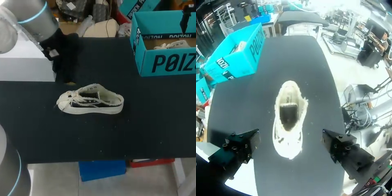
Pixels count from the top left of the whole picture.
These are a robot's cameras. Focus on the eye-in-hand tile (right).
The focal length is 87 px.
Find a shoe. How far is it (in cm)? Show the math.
Location: (288, 118)
Edges: (275, 118), (303, 121)
Size in the image = sqrt((303 - 275)^2 + (121 - 118)^2) = 28 px
Real size ≈ 7.3 cm
Distance = focal length * real size / size in the image = 87 * 7.3 / 28 = 22.7 cm
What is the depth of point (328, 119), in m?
0.302
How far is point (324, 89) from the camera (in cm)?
35.0
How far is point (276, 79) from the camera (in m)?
0.376
